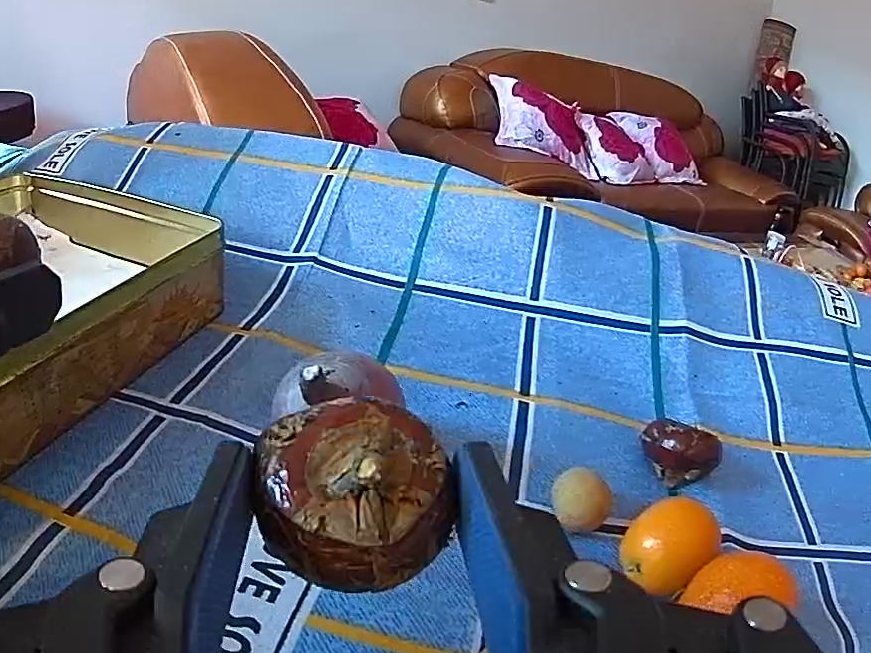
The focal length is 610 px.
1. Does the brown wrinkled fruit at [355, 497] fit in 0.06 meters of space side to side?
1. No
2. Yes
2
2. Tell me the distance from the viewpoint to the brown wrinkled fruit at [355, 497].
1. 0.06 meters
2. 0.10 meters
2
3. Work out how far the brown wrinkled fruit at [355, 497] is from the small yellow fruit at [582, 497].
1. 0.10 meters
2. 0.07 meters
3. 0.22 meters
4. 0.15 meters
4
